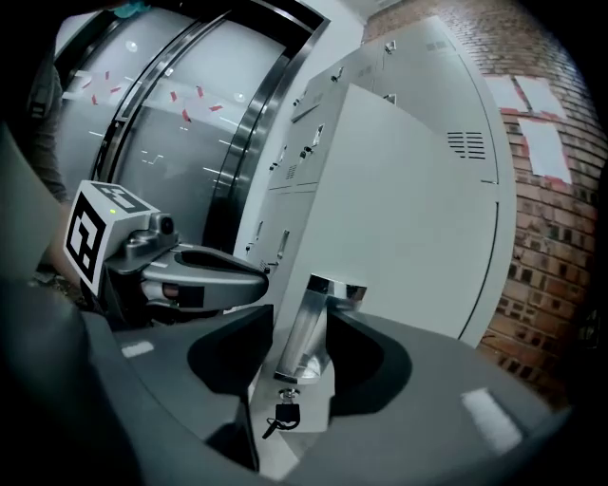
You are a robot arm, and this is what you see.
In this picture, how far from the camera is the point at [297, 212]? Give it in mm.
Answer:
Maybe 516 mm.
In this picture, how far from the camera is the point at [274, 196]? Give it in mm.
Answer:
Maybe 715 mm.
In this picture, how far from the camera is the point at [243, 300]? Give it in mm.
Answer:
Maybe 114 mm.
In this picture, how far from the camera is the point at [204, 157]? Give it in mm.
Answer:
Maybe 809 mm.
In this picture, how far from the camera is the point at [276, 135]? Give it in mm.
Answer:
Maybe 811 mm.
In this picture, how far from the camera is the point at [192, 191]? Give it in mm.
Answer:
Maybe 815 mm.
